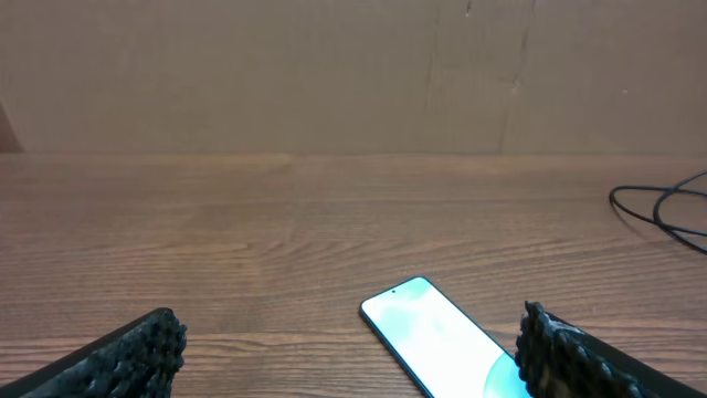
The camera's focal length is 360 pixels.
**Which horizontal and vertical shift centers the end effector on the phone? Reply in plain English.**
That's 7.8 cm to the right and 15.6 cm down.

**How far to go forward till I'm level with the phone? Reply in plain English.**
11.5 cm or so.

